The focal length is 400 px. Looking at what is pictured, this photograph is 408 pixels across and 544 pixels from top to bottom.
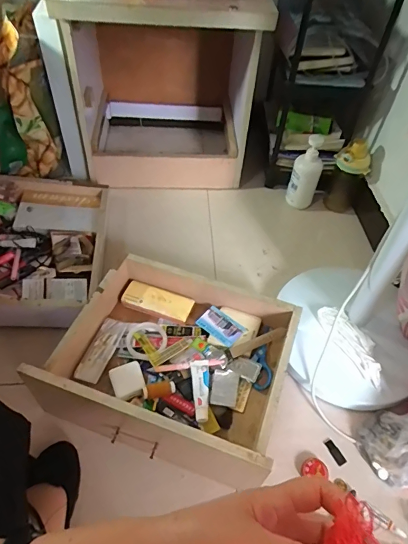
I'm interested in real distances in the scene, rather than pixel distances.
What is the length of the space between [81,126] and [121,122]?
31.0 cm

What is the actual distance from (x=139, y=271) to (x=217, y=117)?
0.719 metres

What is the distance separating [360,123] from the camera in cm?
106.9

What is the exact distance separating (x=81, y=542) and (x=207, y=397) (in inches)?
17.04

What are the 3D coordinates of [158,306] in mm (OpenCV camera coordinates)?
(-91, 70, 816)

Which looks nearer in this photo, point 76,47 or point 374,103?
point 76,47

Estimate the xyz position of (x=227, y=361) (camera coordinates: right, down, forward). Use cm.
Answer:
(4.4, 16.5, 74.2)

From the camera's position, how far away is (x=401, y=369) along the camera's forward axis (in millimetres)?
761

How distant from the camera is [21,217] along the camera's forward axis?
96.8cm

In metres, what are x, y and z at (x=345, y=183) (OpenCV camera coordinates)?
(0.382, -0.238, 1.084)

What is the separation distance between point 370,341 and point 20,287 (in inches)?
27.94

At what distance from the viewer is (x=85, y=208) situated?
0.995 m

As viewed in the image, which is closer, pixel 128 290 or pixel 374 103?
pixel 128 290

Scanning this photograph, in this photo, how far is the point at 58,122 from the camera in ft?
3.392

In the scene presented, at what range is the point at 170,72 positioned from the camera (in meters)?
1.179

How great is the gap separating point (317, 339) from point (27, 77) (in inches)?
34.00

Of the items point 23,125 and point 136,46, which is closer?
point 23,125

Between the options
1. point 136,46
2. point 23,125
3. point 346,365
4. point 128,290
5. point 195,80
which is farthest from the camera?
point 195,80

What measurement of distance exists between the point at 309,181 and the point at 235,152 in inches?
8.55

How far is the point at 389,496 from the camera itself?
65.9cm

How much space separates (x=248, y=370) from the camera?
0.733 m

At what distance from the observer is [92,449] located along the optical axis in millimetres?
706

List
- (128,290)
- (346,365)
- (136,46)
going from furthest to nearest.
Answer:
(136,46)
(128,290)
(346,365)
